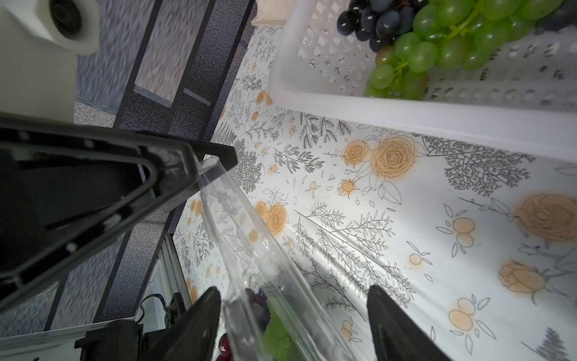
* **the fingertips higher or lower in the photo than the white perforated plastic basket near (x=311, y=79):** lower
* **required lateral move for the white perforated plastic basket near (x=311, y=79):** right
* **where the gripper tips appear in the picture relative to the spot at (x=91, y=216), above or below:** below
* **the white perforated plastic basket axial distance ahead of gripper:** 15.4 cm
